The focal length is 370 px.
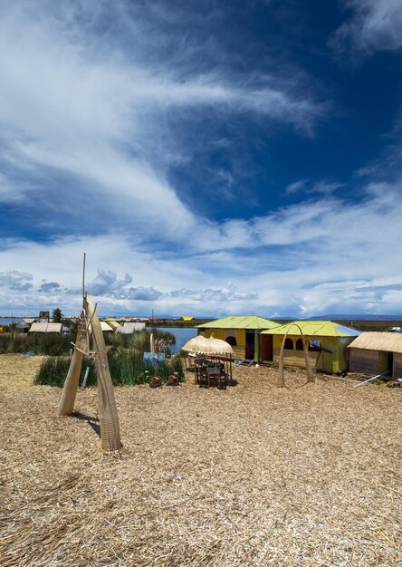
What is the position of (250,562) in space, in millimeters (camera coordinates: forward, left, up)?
(3975, -535, -3030)

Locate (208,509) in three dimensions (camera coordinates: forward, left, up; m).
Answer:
(5.00, -0.10, -3.08)

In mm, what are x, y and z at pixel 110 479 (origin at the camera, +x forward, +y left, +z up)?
(5840, 1436, -3124)

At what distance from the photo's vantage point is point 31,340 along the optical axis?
84.5ft

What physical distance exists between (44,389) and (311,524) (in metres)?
10.8

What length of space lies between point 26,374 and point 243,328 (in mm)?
11266

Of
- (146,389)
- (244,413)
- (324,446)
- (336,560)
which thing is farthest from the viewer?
(146,389)

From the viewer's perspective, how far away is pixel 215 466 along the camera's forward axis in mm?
6434

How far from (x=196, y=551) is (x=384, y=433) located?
20.7ft

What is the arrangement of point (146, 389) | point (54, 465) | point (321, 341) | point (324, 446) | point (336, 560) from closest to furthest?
point (336, 560), point (54, 465), point (324, 446), point (146, 389), point (321, 341)

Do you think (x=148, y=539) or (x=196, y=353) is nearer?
(x=148, y=539)

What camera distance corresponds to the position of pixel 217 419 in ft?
31.5

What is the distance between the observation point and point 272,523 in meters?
4.71

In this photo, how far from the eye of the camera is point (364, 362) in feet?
53.9

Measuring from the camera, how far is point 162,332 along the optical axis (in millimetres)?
37969

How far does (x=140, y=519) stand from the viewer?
471 centimetres

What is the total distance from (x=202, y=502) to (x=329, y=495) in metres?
1.91

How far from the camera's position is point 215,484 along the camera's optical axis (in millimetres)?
5762

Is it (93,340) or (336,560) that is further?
(93,340)

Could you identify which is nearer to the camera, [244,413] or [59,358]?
[244,413]

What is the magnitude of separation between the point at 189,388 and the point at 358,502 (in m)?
9.13

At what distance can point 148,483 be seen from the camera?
18.9ft

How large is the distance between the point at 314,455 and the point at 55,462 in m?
4.83
